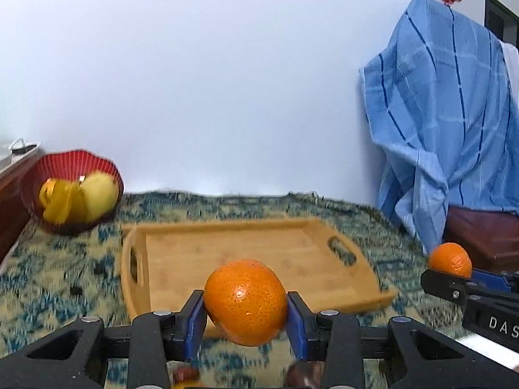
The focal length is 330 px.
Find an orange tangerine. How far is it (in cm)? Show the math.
Location: (244, 300)
Edges: (218, 327), (276, 275)
Size in the image = √((276 - 218)² + (327 - 275)²) = 78 px
Actual size ≈ 3.4 cm
Depth = focal length × actual size / size in the image = 330 × 3.4 / 78 = 14.4 cm
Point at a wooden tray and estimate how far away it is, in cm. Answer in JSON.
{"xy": [244, 249], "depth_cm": 56.6}
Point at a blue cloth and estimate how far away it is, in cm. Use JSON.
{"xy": [447, 116], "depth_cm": 81.6}
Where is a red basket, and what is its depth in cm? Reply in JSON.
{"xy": [71, 186], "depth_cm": 52.1}
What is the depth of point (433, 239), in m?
0.79
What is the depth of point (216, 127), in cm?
84.7
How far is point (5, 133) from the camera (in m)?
0.71
